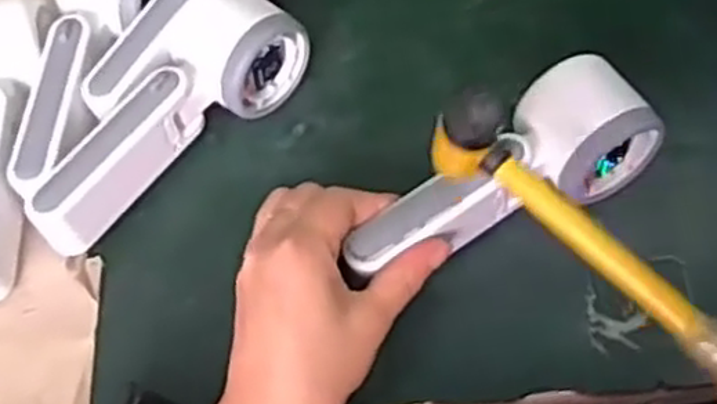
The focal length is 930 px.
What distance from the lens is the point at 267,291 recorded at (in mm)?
388

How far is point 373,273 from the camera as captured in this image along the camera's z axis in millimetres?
417

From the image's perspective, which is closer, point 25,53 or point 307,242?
point 307,242

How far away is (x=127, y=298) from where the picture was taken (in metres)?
0.463

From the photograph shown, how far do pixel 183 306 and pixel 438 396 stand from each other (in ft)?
0.441

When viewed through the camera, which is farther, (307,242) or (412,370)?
(412,370)

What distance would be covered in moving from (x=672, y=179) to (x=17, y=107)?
0.337m

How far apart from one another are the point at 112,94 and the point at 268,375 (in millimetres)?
186

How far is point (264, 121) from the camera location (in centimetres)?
51.3

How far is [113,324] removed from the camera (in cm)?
45.6

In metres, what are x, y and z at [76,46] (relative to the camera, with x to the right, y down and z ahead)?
(-0.147, -0.081, 0.487)

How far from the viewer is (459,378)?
43.1 centimetres

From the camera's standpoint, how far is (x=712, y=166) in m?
0.475

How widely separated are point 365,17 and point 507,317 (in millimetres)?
206

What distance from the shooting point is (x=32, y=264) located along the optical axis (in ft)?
1.554

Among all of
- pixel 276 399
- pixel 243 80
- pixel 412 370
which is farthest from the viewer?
pixel 243 80

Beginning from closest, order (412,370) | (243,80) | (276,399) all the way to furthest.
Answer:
(276,399)
(412,370)
(243,80)

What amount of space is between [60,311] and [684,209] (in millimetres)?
316

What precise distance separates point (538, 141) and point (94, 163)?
0.217 m

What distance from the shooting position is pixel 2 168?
45.6 cm

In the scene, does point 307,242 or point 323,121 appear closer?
point 307,242

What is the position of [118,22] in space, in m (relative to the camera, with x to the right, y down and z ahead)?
(-0.131, -0.098, 0.510)

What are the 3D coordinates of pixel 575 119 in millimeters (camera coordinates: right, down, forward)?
(105, -40, 444)
